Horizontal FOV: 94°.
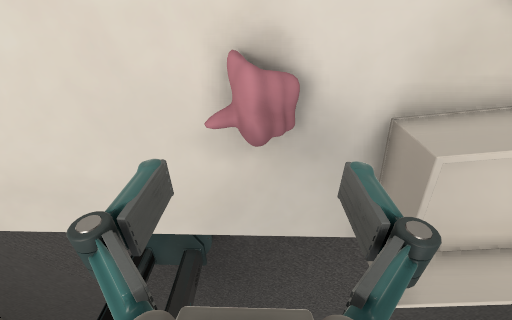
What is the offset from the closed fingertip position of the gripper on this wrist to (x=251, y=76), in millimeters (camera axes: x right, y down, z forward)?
(-3, -79, 61)

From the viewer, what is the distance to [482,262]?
1.238 feet

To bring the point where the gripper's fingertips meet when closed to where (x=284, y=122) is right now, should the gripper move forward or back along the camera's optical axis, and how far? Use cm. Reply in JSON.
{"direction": "forward", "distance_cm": 9.8}

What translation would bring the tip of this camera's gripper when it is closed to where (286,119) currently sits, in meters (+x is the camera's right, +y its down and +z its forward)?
(0.031, -0.051, 0.104)

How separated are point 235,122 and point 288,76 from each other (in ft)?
0.211

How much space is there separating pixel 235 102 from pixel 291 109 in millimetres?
59

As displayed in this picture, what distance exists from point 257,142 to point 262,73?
0.194 feet

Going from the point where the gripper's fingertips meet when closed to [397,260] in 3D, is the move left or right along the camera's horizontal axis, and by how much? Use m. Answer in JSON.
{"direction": "right", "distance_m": 0.047}

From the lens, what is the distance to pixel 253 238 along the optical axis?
149.0cm

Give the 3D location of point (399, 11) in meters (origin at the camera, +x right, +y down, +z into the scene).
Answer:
(0.136, -0.141, 0.226)

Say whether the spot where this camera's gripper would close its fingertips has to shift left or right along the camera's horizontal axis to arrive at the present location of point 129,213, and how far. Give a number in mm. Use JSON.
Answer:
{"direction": "left", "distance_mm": 51}

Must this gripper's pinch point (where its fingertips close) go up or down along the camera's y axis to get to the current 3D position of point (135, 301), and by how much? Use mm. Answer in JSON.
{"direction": "down", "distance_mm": 33}

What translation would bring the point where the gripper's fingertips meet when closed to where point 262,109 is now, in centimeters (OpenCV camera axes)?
(0.6, -5.4, 7.3)

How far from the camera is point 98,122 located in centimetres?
29.7

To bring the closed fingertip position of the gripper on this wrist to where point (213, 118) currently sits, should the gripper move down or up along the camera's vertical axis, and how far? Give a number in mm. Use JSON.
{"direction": "up", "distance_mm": 47}

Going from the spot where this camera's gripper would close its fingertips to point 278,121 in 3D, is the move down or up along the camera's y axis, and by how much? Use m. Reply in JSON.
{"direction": "up", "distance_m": 0.046}

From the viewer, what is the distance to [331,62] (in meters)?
0.252

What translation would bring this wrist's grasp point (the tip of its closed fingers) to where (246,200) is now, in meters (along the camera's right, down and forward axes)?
(-0.014, 0.051, 0.224)

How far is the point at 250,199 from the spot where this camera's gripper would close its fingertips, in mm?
228

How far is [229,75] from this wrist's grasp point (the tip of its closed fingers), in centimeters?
12.8
